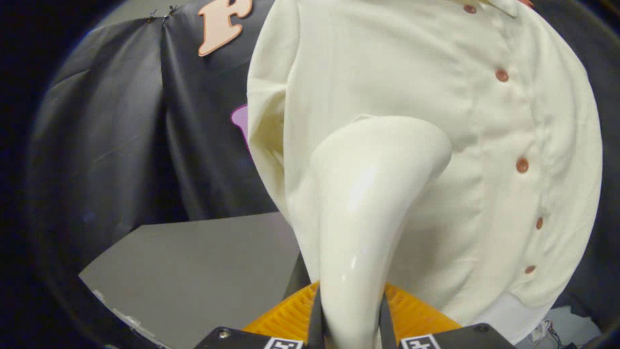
* **the grey tabletop at 201,278 camera distance (centimetres):** 21.1
* **further back: pixel 210,50 or the cream button-up shirt at 430,62:** pixel 210,50
* **estimated depth of pixel 388,320 (centimetres):** 7.6
